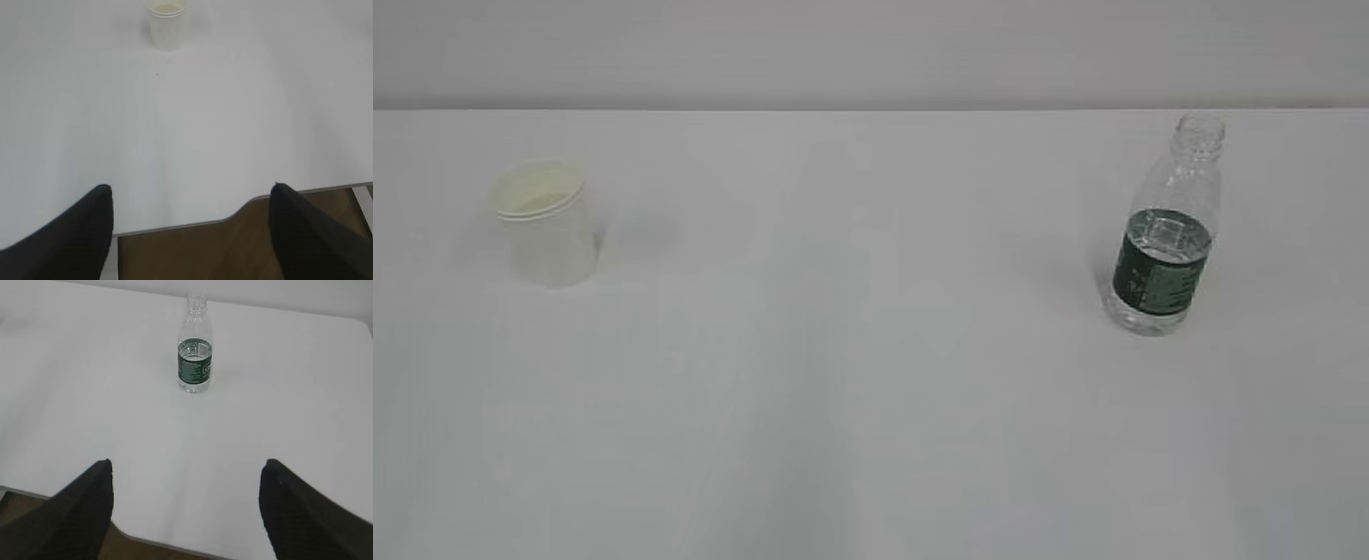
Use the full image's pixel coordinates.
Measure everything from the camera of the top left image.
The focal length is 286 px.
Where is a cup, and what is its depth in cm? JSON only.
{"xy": [166, 26], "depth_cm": 48.0}
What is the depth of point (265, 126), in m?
0.454
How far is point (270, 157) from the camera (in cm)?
42.6
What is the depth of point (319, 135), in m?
0.448
